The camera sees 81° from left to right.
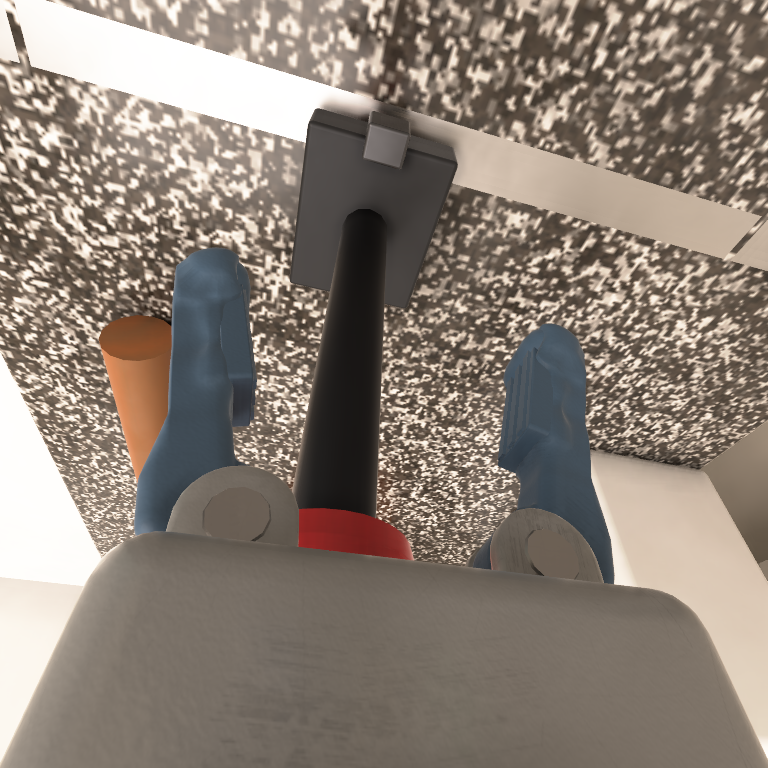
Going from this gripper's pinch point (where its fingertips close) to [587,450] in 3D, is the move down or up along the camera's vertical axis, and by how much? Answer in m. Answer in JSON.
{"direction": "down", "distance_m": 0.032}

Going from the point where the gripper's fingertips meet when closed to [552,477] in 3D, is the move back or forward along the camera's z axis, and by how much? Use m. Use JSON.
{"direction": "back", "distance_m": 0.034}

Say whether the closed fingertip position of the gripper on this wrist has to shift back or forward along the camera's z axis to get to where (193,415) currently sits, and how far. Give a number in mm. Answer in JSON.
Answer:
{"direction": "back", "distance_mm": 46}

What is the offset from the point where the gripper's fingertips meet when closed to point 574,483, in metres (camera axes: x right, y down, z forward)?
(0.036, 0.037, -0.034)

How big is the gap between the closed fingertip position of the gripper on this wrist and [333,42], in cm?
21.4

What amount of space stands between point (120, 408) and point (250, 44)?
30.4 centimetres

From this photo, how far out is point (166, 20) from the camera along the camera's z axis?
9.48 inches

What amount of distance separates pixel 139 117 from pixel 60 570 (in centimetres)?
103.0

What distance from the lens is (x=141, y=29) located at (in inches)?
9.60

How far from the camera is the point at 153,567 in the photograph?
0.140ft

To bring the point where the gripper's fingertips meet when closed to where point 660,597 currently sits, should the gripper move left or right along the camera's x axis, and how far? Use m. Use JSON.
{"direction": "right", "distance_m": 0.034}

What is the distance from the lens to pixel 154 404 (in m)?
0.391

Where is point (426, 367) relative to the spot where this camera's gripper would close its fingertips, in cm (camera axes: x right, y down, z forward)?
(3.9, 0.2, 29.9)

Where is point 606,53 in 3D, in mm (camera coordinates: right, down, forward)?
(123, -183, 247)

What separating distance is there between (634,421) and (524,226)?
0.887 feet

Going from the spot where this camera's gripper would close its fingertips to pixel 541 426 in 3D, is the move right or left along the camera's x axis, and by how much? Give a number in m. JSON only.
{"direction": "right", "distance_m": 0.033}

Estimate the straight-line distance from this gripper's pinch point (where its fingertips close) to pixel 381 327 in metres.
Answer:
0.092

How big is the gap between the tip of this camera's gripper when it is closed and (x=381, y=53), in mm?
210

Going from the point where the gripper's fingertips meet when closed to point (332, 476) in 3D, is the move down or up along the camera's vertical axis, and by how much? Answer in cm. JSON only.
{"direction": "down", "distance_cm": 4.8}

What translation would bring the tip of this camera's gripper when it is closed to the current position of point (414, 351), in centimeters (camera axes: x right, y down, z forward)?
(2.7, -1.2, 28.5)
